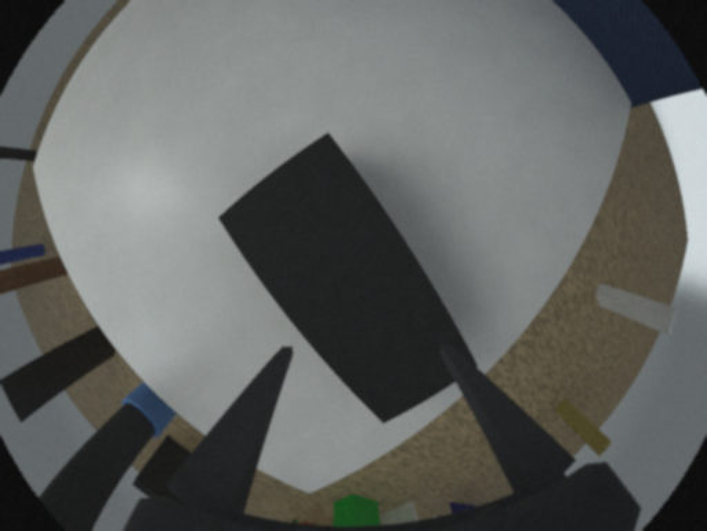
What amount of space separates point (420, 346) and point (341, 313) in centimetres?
6.8

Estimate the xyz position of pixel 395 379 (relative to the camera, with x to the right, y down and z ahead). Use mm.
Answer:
(35, 94, 185)

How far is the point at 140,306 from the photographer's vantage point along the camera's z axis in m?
0.229

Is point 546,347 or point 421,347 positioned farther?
point 546,347

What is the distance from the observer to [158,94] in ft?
0.605

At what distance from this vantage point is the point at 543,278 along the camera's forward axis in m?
0.235

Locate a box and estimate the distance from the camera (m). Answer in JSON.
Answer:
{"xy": [347, 278], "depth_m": 0.170}

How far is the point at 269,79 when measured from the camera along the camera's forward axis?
0.631 feet

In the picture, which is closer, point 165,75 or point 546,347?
point 165,75

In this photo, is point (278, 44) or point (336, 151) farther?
point (278, 44)

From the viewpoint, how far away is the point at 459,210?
0.220 metres

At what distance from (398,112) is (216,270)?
242mm

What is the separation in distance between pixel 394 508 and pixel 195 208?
295.6 centimetres

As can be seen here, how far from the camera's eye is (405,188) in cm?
21.6

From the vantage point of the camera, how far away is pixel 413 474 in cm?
147.0

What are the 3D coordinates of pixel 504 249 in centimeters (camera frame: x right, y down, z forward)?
(16.3, -1.7, 22.7)

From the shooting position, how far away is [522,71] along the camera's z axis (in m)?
0.190

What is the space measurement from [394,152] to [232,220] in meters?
0.154
